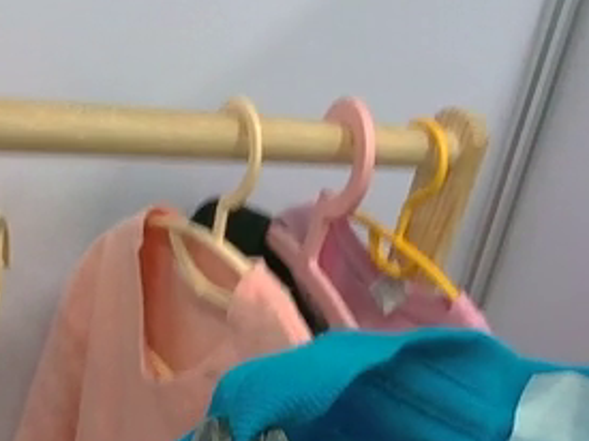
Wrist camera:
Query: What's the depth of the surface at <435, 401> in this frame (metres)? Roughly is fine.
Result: 0.18 metres
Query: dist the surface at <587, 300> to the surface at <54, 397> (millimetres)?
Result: 563 millimetres
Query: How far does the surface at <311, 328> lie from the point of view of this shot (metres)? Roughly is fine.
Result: 0.58 metres
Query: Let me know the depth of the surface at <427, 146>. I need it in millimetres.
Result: 597 millimetres
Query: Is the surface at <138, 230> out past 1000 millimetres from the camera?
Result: nope
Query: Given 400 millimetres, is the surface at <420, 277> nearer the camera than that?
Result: nope
